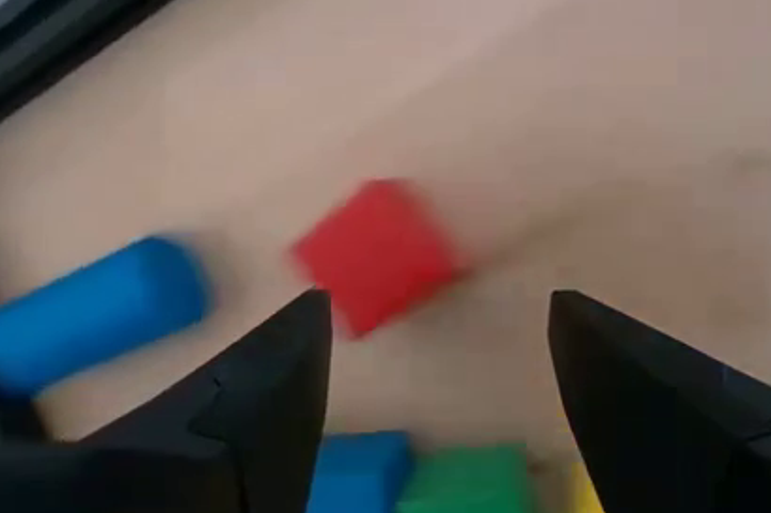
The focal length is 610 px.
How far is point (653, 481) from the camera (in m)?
0.072
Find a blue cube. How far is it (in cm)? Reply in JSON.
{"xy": [356, 481], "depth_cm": 14.9}
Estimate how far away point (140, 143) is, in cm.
19.4
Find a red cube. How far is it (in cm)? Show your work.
Location: (377, 254)
Edges: (338, 205), (416, 304)
Size in pixels = √((416 - 338)² + (304 - 205)²) = 126 px
Physical size ≈ 3.1 cm
Depth = focal length × physical size / size in pixels = 610 × 3.1 / 126 = 15.0 cm
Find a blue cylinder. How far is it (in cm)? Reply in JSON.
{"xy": [87, 312], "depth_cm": 17.0}
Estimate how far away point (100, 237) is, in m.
0.199
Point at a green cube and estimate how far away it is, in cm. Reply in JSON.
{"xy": [471, 491], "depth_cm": 14.5}
